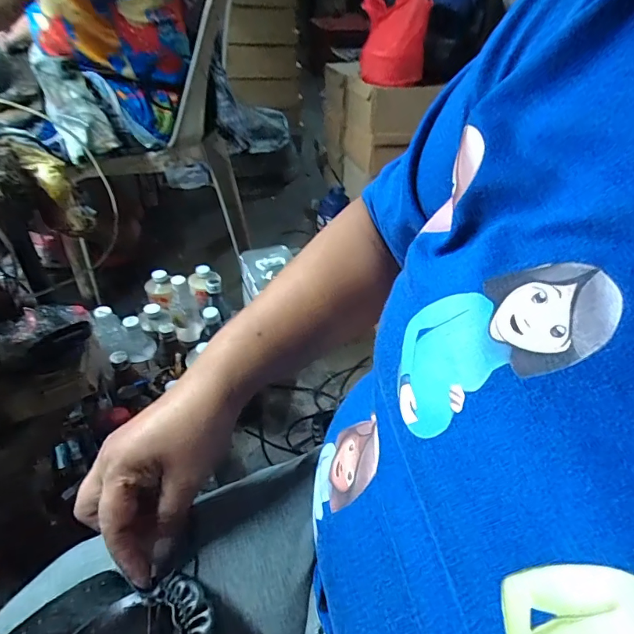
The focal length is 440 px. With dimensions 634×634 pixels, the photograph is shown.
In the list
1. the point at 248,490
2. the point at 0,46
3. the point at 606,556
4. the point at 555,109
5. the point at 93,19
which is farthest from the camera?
the point at 0,46

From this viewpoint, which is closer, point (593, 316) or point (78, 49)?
point (593, 316)

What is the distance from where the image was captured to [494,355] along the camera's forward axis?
155 millimetres

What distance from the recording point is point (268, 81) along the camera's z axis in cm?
178.2

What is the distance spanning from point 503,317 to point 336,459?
12.7cm

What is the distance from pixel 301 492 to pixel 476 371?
0.21m

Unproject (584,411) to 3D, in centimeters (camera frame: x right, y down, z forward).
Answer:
(8.3, 2.9, 13.5)

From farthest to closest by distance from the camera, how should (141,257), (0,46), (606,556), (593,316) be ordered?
(141,257) > (0,46) > (593,316) > (606,556)

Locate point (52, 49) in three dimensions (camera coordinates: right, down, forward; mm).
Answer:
(-523, -529, 863)

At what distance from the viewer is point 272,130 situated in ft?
5.33

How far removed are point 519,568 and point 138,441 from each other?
226 millimetres

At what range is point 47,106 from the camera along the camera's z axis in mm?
782

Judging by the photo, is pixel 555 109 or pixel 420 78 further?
pixel 420 78

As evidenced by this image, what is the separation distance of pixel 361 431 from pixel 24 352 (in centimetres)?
53.2

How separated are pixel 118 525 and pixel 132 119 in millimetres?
817

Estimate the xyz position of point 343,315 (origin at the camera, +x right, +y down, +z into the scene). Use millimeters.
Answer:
(20, -1, 330)

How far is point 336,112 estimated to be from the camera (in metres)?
1.18

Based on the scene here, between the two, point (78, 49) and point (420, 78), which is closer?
point (78, 49)

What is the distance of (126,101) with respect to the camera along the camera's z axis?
2.793 ft

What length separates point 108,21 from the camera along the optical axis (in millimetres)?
801

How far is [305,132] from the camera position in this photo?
2.00m

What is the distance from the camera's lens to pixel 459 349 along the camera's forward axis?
0.16 metres

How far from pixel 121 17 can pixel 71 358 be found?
2.149 ft
